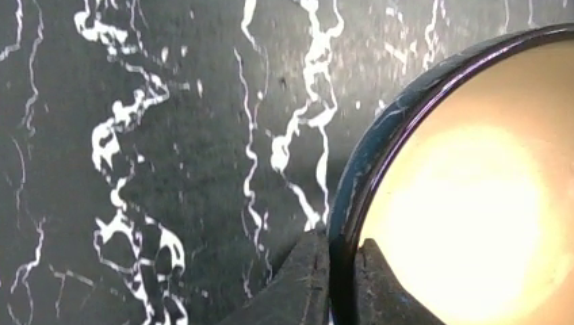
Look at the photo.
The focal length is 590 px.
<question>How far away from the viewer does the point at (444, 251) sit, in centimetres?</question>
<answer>Estimated at 16.7 cm.</answer>
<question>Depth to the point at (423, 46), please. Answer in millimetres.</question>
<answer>Estimated at 370 mm.</answer>
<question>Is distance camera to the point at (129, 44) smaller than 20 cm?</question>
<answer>No</answer>
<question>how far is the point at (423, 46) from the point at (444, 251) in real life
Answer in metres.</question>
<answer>Around 0.230 m.</answer>
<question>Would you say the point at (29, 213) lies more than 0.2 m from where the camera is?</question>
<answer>Yes</answer>
